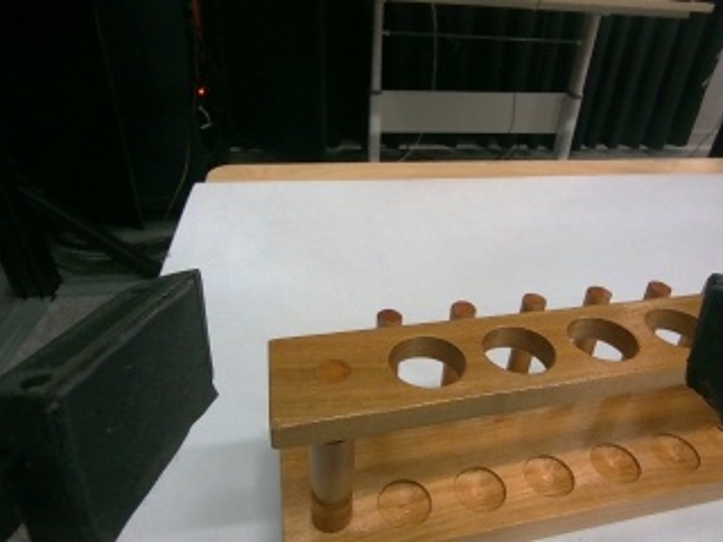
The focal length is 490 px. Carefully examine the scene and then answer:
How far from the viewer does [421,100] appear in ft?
5.811

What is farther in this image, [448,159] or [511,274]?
[448,159]

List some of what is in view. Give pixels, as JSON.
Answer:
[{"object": "wooden tube rack", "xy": [556, 416]}]

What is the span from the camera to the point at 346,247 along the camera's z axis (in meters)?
0.371

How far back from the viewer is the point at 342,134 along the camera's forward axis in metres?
2.287

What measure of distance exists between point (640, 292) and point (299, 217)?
0.869 ft

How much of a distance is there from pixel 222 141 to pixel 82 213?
749mm

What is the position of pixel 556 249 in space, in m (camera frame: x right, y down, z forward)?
(0.154, -0.017, 0.374)

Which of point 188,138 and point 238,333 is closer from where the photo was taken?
point 238,333

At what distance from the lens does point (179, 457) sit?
0.220m

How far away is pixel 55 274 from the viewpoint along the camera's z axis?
4.540ft

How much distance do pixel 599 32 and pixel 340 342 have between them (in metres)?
2.490

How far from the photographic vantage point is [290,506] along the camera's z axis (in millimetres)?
183

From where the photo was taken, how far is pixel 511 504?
0.610 feet

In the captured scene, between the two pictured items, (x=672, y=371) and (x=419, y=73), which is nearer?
(x=672, y=371)

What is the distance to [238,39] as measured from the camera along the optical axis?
6.060 ft

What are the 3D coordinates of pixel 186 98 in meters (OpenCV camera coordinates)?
(-0.467, -0.465, 1.361)

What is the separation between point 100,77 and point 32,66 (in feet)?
0.447
